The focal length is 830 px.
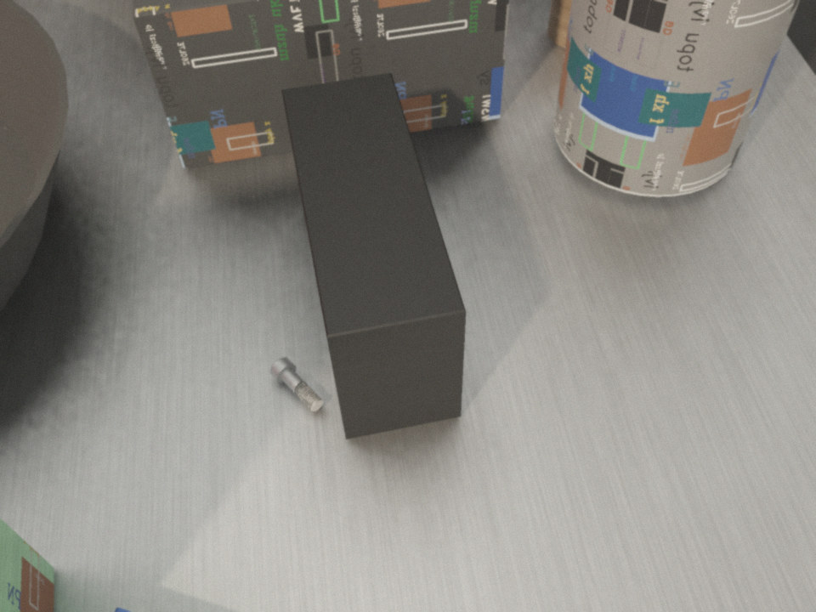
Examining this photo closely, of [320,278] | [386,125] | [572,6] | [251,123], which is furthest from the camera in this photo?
[251,123]

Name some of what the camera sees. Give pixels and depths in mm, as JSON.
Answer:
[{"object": "block", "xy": [376, 257], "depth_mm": 230}]

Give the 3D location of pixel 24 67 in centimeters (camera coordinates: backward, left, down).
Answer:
(-33.2, 15.4, -9.6)

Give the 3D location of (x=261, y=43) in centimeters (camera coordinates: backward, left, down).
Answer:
(-29.8, 5.3, -9.4)

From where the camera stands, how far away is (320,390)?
0.895 ft

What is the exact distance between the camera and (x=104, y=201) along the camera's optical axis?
0.33 m

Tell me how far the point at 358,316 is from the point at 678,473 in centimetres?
11.2

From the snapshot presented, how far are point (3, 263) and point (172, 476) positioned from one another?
0.09m

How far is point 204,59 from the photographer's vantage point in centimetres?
29.8

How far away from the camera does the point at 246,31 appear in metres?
0.29

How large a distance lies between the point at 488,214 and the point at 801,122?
14.1 centimetres

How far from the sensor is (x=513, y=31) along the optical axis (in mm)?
385

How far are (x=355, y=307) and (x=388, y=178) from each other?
0.159ft

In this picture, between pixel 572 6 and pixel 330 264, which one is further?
pixel 572 6

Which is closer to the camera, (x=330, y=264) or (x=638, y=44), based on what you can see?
(x=330, y=264)

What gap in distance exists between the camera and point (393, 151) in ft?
0.84

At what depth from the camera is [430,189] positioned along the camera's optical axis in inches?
12.84

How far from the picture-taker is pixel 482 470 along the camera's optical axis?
0.834 feet
